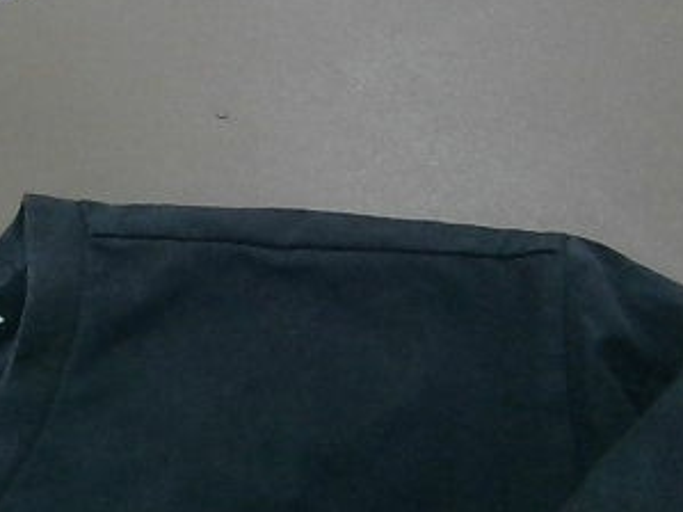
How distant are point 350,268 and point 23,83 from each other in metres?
0.13

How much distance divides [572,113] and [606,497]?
0.12 metres

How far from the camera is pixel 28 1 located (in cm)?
34.3

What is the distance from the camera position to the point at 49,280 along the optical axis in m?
0.28

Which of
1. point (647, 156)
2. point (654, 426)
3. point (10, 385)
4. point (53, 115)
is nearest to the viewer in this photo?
point (654, 426)

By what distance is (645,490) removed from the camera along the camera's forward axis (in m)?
0.24

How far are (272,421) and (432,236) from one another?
0.214 ft

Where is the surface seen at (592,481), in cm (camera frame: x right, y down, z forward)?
(5.5, 5.0, 24.0)

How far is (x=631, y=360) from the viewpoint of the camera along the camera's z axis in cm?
26.0

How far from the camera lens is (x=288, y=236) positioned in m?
0.28

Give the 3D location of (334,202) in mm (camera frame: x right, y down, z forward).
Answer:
(-2, -15, 296)

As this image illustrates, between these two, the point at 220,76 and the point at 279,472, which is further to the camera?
the point at 220,76

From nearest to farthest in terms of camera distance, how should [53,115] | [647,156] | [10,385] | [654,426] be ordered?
1. [654,426]
2. [10,385]
3. [647,156]
4. [53,115]

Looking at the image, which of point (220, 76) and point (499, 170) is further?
point (220, 76)

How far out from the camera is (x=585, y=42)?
1.038ft

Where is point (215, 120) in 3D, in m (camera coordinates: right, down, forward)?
(-0.038, -0.041, 0.314)

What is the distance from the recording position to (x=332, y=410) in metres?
0.26

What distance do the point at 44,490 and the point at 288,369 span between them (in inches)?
2.66

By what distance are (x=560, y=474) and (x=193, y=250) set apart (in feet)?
0.36

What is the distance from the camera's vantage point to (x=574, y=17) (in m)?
0.32

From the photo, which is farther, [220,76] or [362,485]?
[220,76]

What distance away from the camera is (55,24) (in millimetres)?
337

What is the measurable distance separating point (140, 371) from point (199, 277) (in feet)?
0.10
